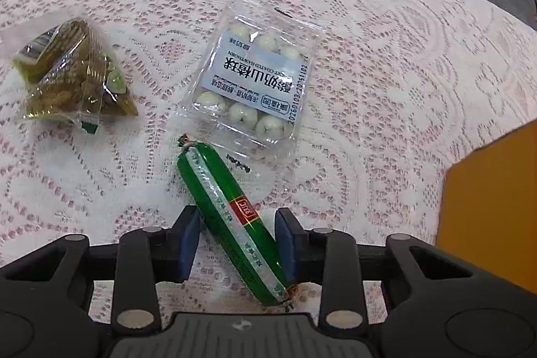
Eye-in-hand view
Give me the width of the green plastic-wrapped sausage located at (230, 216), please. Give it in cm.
about 2.1 cm
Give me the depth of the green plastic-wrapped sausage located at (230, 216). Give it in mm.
about 145 mm
